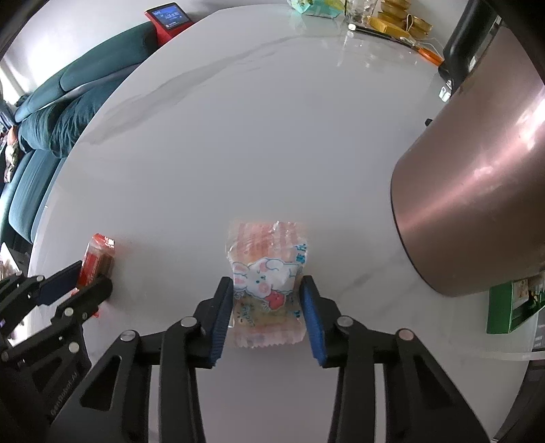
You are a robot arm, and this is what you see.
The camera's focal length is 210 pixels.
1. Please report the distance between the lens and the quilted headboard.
Not found
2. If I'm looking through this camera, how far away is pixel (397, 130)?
17.0 centimetres
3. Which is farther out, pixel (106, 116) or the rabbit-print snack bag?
Pixel (106, 116)
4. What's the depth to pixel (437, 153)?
8.6 centimetres
